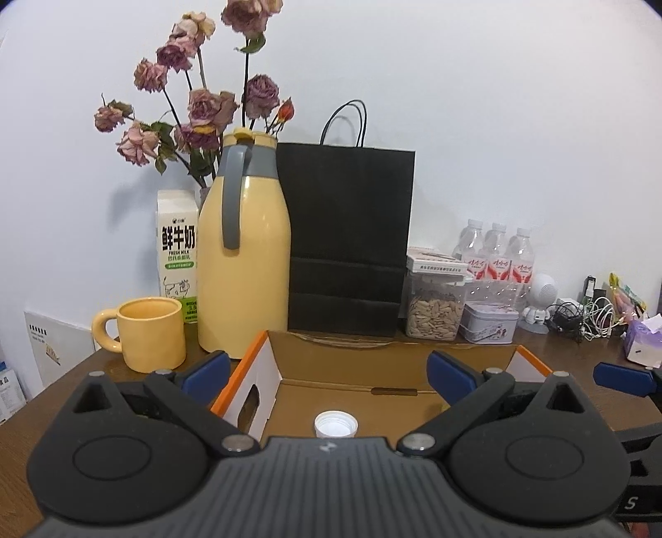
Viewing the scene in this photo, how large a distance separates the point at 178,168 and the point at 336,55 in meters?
0.43

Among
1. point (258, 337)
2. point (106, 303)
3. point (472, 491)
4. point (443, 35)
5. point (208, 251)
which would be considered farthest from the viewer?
point (106, 303)

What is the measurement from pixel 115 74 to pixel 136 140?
1.591 ft

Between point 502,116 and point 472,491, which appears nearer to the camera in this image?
point 472,491

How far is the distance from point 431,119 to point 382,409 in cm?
56.6

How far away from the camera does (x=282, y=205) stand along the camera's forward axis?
0.42m

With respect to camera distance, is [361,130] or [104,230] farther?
[104,230]

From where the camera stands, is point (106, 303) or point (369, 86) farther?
point (106, 303)

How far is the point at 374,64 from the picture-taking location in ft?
1.80

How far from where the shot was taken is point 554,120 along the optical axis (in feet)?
1.79

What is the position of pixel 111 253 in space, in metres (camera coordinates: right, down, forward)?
(-0.567, -0.059, 0.660)

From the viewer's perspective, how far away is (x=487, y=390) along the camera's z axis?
0.08 meters

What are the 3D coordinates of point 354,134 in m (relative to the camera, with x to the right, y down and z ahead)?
(0.052, -0.292, 0.588)

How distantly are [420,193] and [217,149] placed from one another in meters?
0.41

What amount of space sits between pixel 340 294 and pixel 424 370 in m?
0.22

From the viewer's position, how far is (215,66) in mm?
555

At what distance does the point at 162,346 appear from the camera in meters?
0.35

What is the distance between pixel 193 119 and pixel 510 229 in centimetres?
67.0

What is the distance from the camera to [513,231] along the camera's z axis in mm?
616

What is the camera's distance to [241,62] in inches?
21.74

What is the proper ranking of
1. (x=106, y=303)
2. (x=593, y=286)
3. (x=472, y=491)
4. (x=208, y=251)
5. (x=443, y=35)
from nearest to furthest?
(x=472, y=491), (x=208, y=251), (x=443, y=35), (x=593, y=286), (x=106, y=303)

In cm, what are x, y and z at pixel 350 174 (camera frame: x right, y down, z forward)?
(3.6, -17.3, 50.4)

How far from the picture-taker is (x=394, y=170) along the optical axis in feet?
1.60
